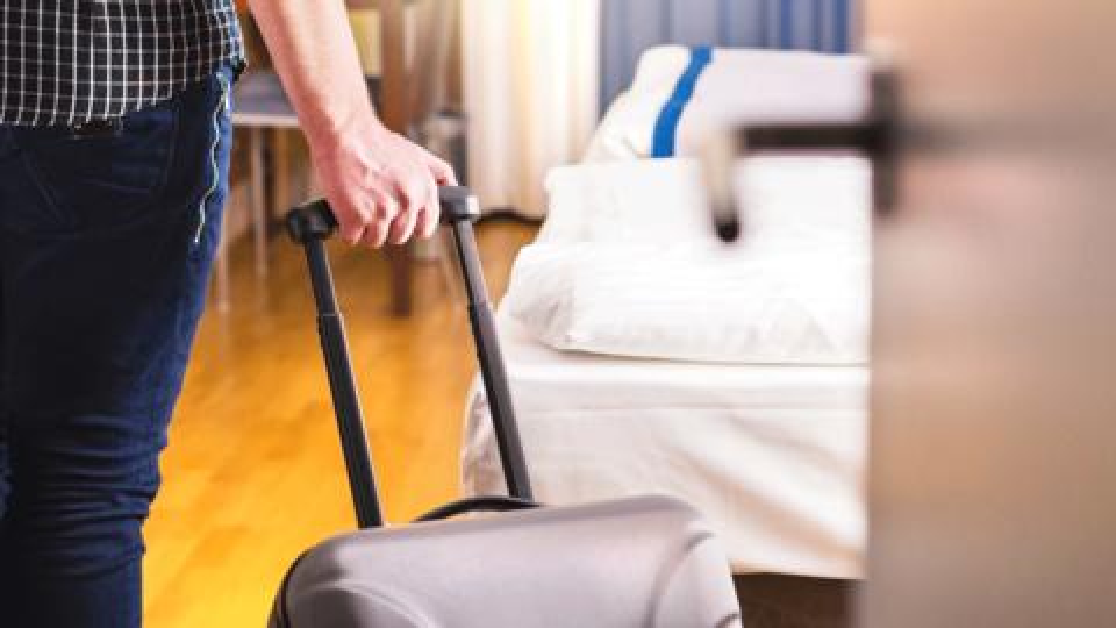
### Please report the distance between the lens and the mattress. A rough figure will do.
Somewhere near 4.6 meters.

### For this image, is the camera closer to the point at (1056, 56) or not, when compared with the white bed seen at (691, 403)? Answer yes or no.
yes

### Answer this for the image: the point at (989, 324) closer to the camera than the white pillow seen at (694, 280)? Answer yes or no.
yes

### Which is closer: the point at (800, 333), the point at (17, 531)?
Pretty sure it's the point at (17, 531).

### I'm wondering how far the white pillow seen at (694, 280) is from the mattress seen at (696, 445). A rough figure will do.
I'd say 0.3 meters.

